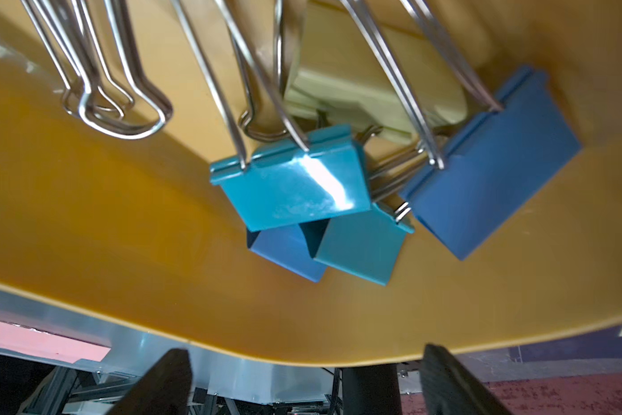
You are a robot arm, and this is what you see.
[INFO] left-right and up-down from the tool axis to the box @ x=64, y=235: Left by 8.6 cm and up by 2.8 cm.
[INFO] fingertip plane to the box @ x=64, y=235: 2.7 cm.
